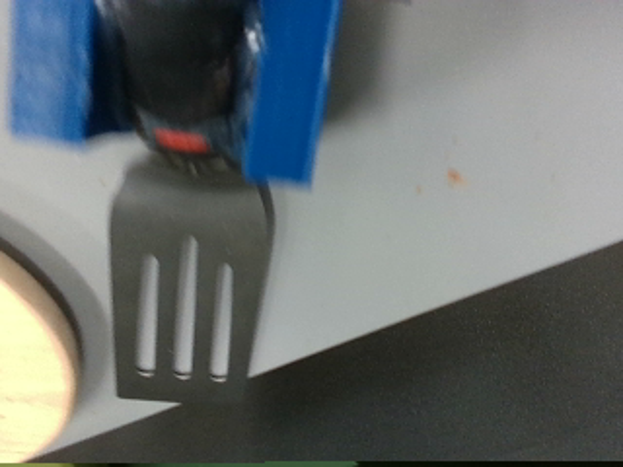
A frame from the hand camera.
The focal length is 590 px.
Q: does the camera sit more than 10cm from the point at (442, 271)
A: yes
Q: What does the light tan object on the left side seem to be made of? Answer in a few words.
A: Wood, by the look of it
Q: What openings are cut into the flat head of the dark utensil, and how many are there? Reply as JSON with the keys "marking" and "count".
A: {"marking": "long narrow slots", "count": 3}
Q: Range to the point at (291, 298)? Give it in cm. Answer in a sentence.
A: The depth of the point at (291, 298) is 18cm.
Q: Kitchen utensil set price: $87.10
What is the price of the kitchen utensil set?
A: The kitchen utensil set costs $87.10.
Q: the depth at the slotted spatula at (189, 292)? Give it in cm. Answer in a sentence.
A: The depth of the slotted spatula at (189, 292) is 18cm.
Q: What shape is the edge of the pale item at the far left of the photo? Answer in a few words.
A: Curved and rounded
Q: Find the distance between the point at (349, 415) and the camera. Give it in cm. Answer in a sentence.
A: In camera coordinates, the point at (349, 415) has a depth of 30cm.
